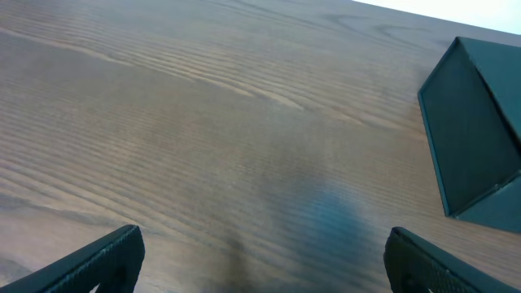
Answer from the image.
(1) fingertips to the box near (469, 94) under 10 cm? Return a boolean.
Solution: false
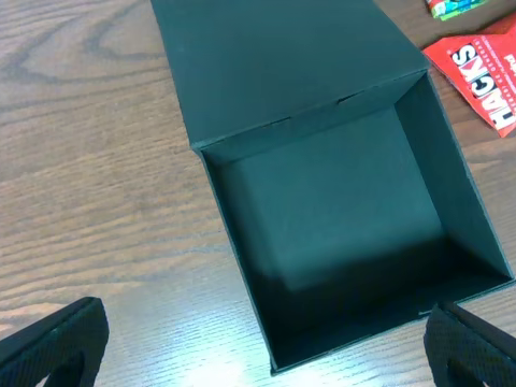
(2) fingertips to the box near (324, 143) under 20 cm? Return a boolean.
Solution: false
